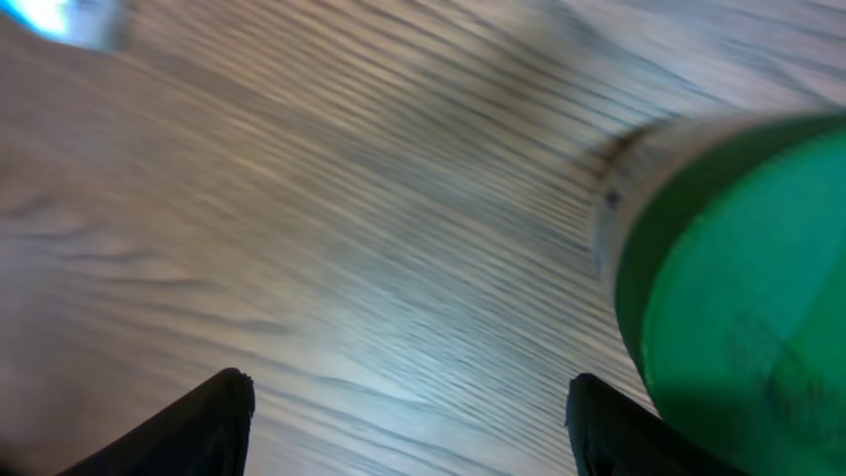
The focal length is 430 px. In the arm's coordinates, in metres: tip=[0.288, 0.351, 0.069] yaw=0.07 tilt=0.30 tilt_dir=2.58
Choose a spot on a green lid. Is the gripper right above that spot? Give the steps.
Green lid: pixel (732, 275)
Spot straight below the gripper: (466, 279)
Error right in the picture: about 0.050 m
Error up in the picture: about 0.037 m
Picture right, in the arm's axes = (cos(yaw), sin(yaw)) = (cos(0.07), sin(0.07)) = (0.998, 0.070)
Picture up, in the arm's axes = (-sin(yaw), cos(yaw)) = (-0.070, 0.998)
Move = error right * picture right + error up * picture up = 0.050 * (0.998, 0.070) + 0.037 * (-0.070, 0.998) = (0.047, 0.040) m
Target = tip + move = (0.288, 0.351) + (0.047, 0.040) = (0.335, 0.391) m
Distance to move = sqrt(0.047^2 + 0.040^2) = 0.062 m
Lined up (within 0.02 m)? 0.062 >= 0.02, so no
